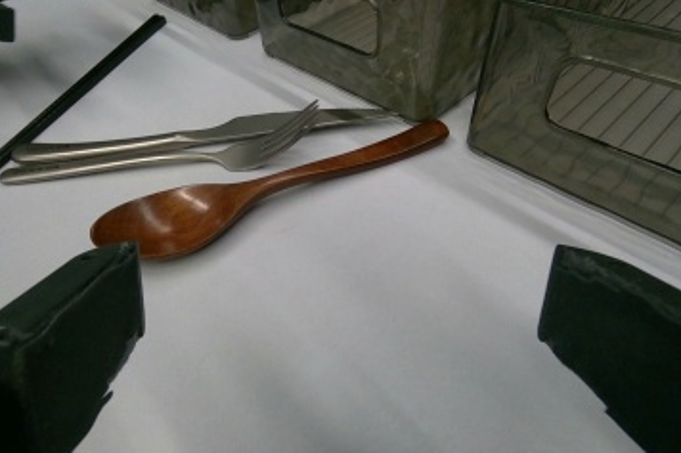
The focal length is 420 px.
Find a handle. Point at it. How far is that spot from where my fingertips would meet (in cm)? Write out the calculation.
Where the fingertips would meet: pixel (330, 247), depth ≈ 11.2 cm
Handle: pixel (429, 132), depth ≈ 21.9 cm
Ahead = object depth - fingertip depth = 21.9 - 11.2 = 10.7 cm
Right of the fingertips ≈ 6.0 cm
Down from the fingertips ≈ -5.4 cm
Total distance = √(ahead² + right² + down²) = √(10.7² + 6.0² + (-5.4)²) = 13.4 cm
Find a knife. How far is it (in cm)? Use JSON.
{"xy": [245, 127], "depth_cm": 24.4}
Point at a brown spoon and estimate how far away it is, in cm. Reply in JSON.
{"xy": [175, 218], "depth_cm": 19.2}
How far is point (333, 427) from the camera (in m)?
0.135
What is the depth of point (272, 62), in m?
0.300
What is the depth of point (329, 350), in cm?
15.3
